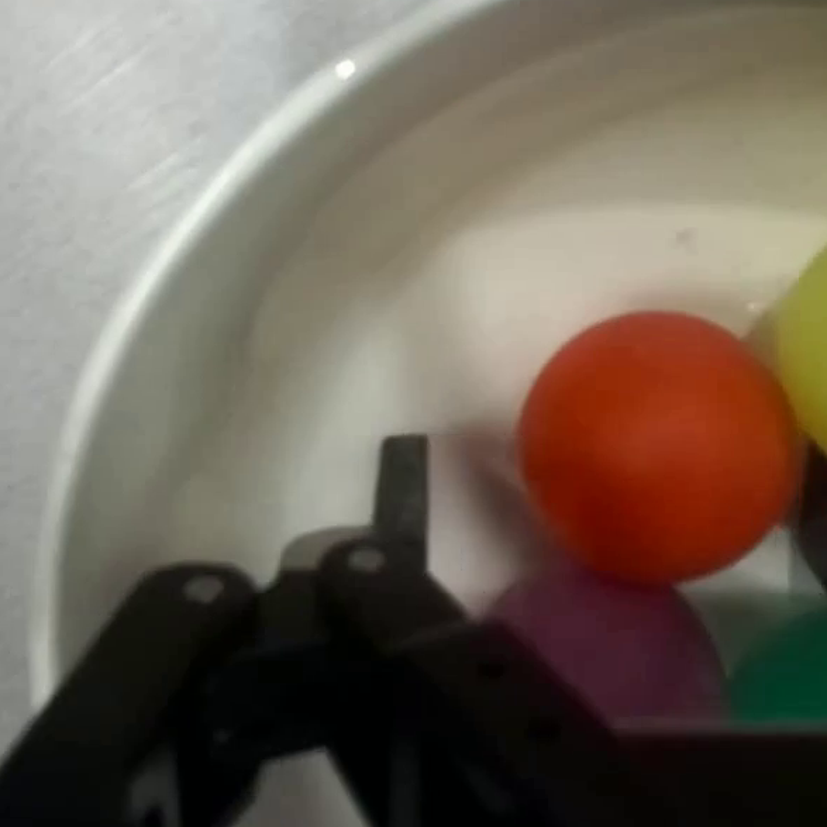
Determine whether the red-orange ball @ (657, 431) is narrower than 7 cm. Yes.
